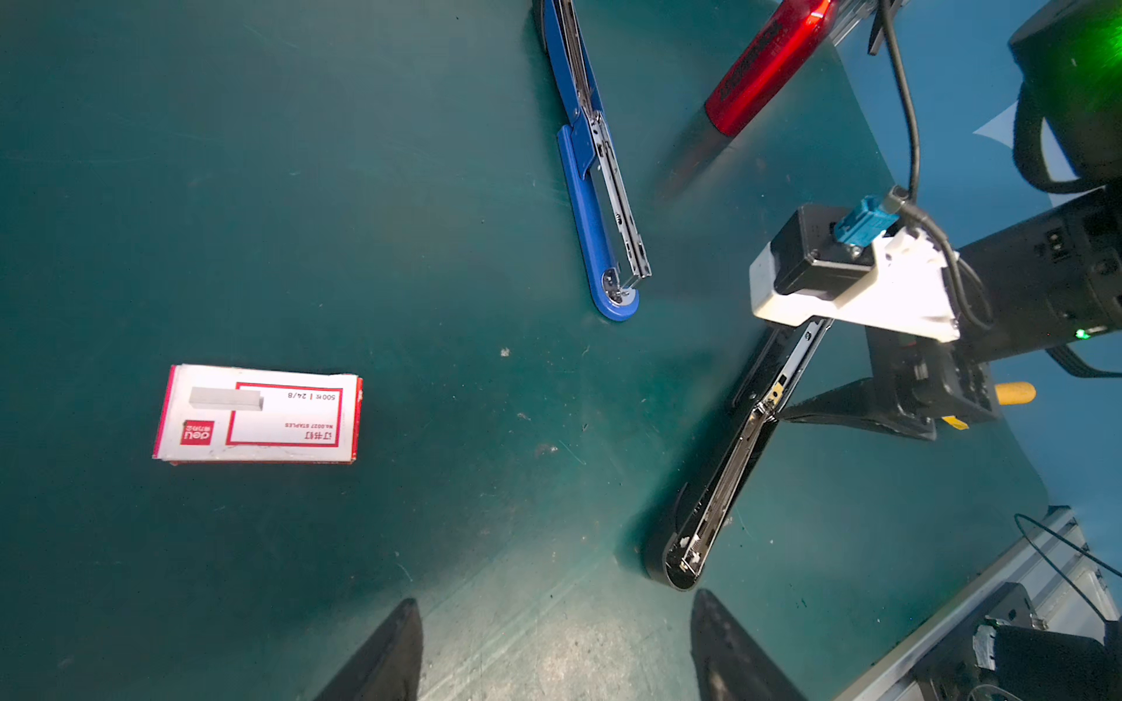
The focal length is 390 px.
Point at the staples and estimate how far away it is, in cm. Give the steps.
Location: (258, 415)
Endpoints: (255, 461), (260, 370)
Apparent span = √((260 - 255)² + (461 - 370)²) = 91 px
Physical span ≈ 3.7 cm
Depth = focal length × physical span / apparent span = 390 × 3.7 / 91 = 15.9 cm
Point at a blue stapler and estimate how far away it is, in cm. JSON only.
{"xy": [598, 224], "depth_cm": 27.9}
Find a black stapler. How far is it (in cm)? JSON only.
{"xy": [722, 479], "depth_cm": 24.7}
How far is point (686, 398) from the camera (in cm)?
28.8
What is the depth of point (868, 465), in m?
0.352
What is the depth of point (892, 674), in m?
0.293
